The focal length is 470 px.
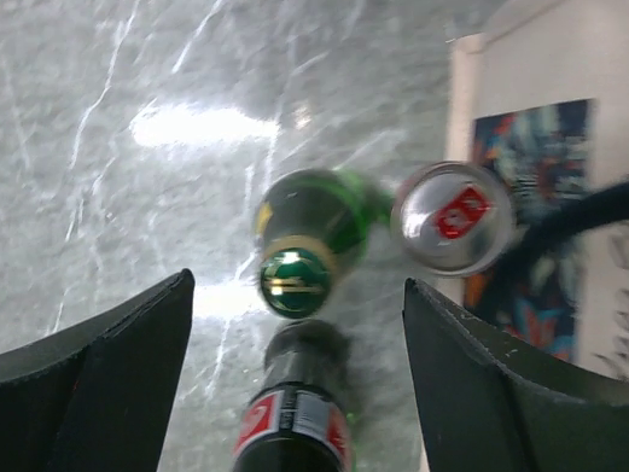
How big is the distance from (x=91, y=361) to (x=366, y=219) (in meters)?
0.176

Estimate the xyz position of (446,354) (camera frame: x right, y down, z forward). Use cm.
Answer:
(2.8, 2.5, 10.0)

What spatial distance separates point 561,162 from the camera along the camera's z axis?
0.192 meters

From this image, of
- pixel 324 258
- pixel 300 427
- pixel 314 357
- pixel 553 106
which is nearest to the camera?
pixel 324 258

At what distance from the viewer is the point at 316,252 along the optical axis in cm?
16.2

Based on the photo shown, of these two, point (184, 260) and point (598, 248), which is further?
point (184, 260)

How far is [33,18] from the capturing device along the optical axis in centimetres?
33.1

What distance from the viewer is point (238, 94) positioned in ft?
1.093

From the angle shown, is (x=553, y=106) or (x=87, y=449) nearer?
(x=87, y=449)

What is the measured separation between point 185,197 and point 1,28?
0.177 meters

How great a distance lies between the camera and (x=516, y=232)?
227mm

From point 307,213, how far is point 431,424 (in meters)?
0.115

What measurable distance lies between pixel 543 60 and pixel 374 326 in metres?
0.217

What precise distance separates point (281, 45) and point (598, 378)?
11.95 inches

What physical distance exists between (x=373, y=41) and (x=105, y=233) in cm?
24.0

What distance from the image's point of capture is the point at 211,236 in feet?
1.151

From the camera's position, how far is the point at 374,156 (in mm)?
336

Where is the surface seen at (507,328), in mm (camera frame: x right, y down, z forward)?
(97, 47, 237)

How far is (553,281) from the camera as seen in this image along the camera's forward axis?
204 mm

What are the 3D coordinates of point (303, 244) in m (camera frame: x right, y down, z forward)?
(-0.004, 0.003, 0.164)

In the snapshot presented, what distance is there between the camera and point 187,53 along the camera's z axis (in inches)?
12.99

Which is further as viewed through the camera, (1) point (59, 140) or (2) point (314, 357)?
(1) point (59, 140)

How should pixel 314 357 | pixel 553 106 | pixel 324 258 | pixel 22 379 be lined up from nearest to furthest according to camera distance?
pixel 22 379 → pixel 324 258 → pixel 553 106 → pixel 314 357
